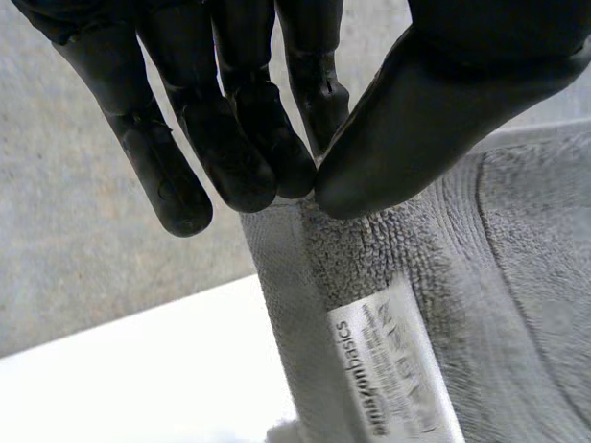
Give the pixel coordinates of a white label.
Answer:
(397, 379)

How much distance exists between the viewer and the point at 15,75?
427 millimetres

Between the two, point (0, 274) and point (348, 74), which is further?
point (348, 74)

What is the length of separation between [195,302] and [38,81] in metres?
0.324

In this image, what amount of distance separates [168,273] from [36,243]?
15.9 cm

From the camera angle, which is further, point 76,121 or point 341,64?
point 341,64

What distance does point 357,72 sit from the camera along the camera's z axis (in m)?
0.646

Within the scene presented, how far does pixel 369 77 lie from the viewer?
0.660 m

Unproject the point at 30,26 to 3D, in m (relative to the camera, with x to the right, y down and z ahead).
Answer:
(-0.302, -0.222, 0.430)

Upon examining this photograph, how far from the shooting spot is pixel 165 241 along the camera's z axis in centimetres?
51.5

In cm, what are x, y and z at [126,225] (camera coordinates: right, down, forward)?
(-22.1, 0.6, 49.1)

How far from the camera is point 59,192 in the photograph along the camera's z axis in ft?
1.488

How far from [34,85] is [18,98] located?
0.86 inches

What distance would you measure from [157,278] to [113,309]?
0.066 meters

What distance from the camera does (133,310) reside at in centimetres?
50.1

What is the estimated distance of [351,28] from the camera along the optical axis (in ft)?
2.082

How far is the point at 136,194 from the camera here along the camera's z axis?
0.494m
